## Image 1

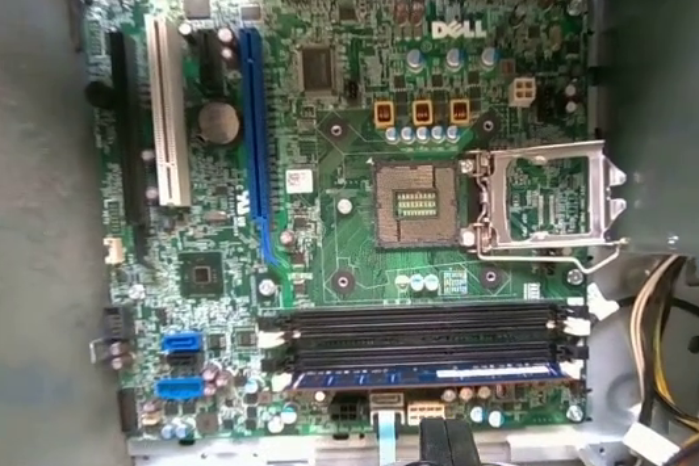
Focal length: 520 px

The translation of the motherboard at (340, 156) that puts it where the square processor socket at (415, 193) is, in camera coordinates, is 3.7 cm right, 1.8 cm down and 0.2 cm forward.
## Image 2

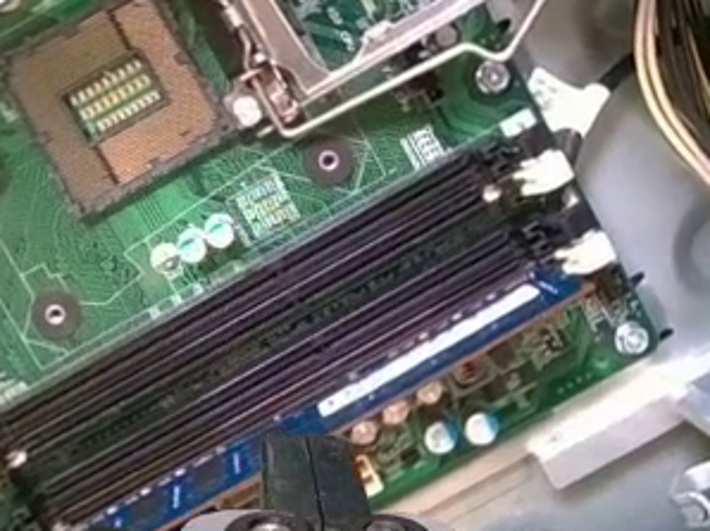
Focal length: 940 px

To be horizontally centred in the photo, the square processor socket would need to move right.
